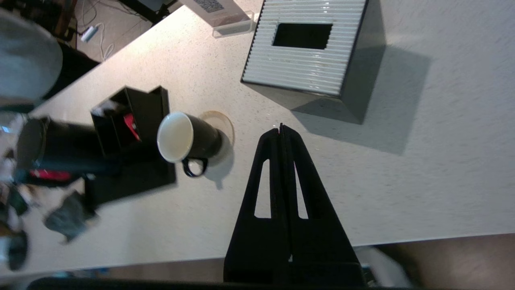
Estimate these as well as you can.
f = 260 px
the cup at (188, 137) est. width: 11 cm
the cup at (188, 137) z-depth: 47 cm
